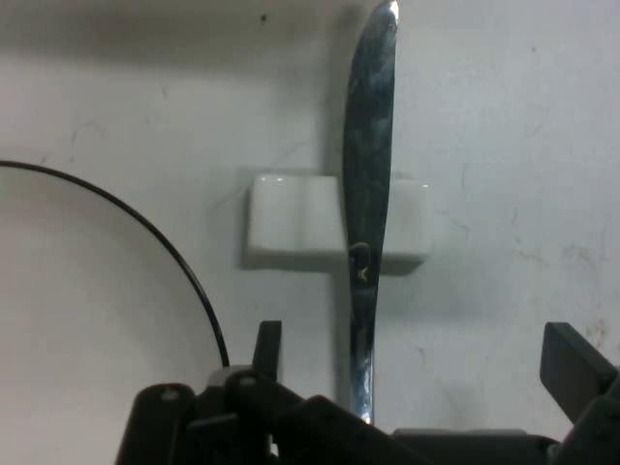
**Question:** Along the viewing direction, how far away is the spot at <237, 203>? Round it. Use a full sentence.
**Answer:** In this image, the depth of the spot at <237, 203> is roughly 0.25 m.

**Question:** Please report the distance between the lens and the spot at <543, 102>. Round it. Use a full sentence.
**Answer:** Relative to the camera, the spot at <543, 102> sits at a depth of 0.27 m.

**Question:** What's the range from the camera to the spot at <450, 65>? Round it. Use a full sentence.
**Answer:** The spot at <450, 65> appears at a camera distance of 0.27 m.

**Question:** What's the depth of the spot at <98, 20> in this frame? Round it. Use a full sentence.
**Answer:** The camera is separated from the spot at <98, 20> by 0.27 m.

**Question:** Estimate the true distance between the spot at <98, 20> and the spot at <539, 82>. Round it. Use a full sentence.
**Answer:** Going straight from the spot at <98, 20> to the spot at <539, 82> covers 0.20 m.

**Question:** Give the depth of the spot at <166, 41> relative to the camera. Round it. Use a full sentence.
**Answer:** Seen from the camera, the spot at <166, 41> lies at a depth of 0.27 m.

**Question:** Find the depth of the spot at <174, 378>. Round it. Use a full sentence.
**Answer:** The distance from the camera to the spot at <174, 378> is 0.24 m.

